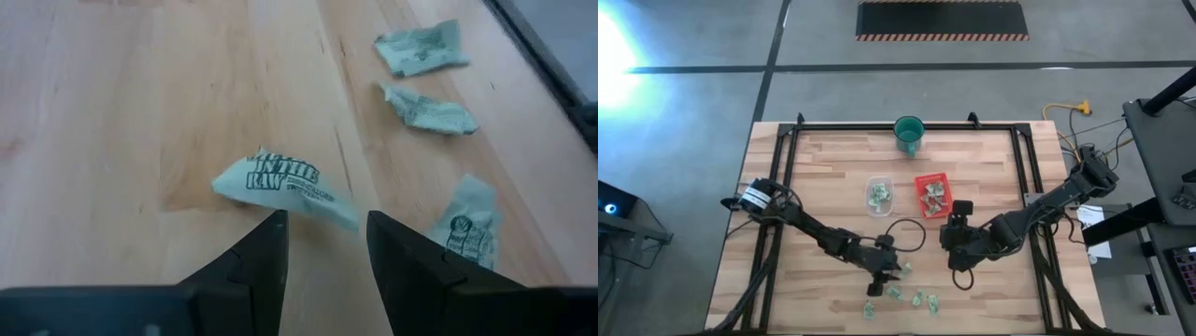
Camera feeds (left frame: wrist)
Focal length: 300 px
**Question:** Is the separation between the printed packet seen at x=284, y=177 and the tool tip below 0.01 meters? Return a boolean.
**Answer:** False

